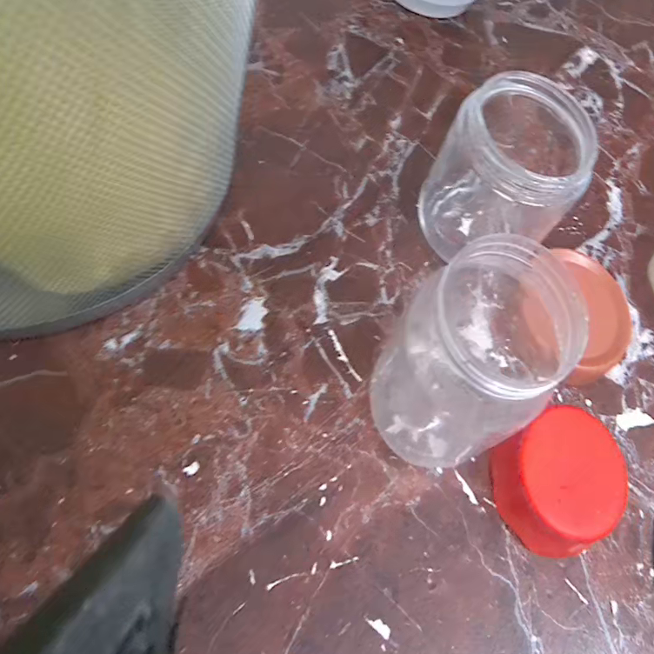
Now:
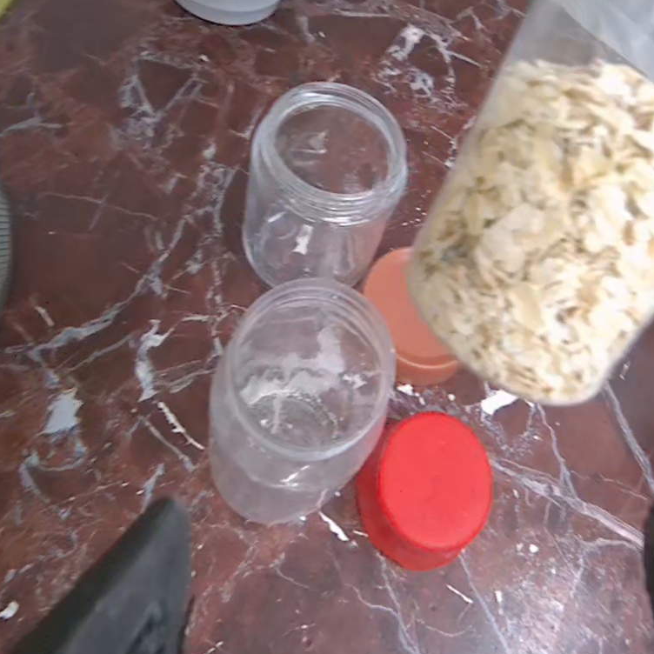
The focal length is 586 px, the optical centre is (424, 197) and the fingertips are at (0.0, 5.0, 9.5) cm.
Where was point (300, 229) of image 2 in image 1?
[467, 209]
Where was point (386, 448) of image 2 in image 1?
[531, 428]
